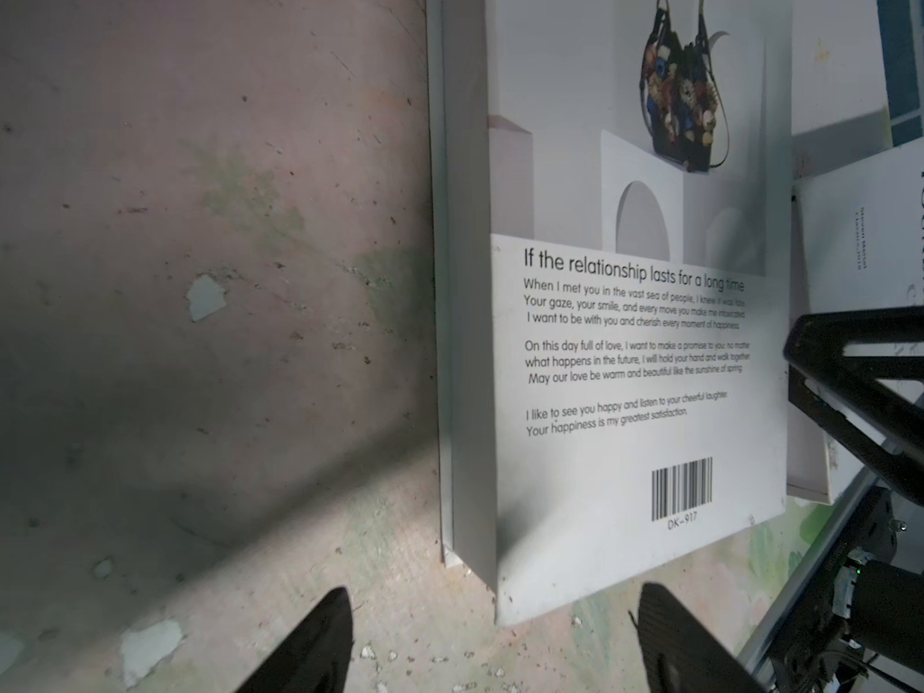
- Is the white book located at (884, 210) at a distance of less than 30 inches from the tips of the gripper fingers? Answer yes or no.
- Yes.
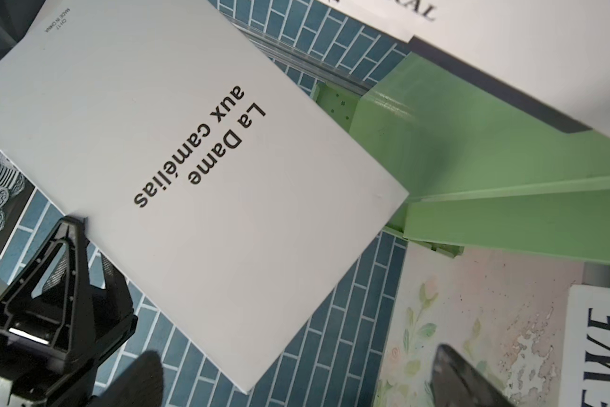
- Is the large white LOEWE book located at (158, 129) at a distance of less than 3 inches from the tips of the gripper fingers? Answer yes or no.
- No.
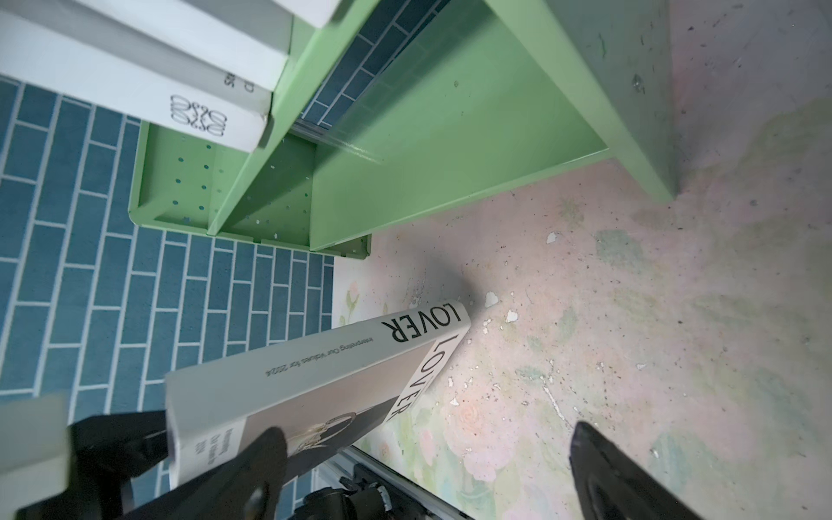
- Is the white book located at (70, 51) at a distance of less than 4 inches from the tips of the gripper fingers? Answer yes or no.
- No.
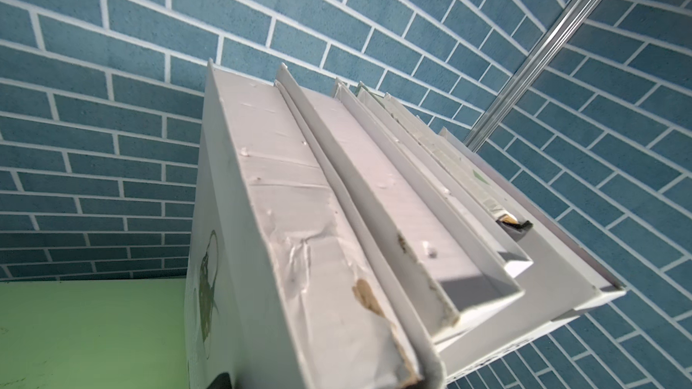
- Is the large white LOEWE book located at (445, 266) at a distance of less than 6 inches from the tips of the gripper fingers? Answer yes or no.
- Yes.
